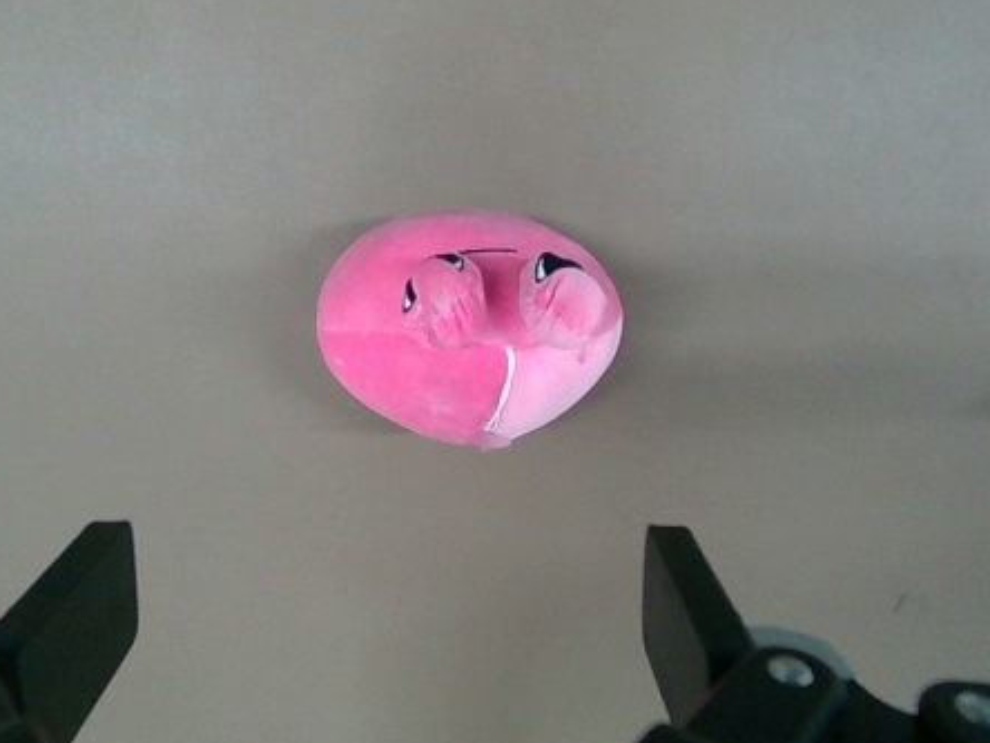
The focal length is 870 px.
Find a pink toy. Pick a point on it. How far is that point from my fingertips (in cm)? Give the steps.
Where the fingertips would meet: pixel (389, 577), depth: about 16.4 cm
Pink toy: pixel (469, 324), depth: about 45.1 cm
Forward = object depth - fingertip depth = 45.1 - 16.4 = 28.7 cm
Right of the fingertips: about 2.4 cm
Down from the fingertips: about -2.4 cm
Total distance = sqrt(forward^2 + right^2 + down^2) = sqrt(28.7^2 + 2.4^2 + (-2.4)^2) = 28.9 cm
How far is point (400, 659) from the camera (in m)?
0.640
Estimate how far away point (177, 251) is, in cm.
60.9
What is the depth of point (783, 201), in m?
0.628
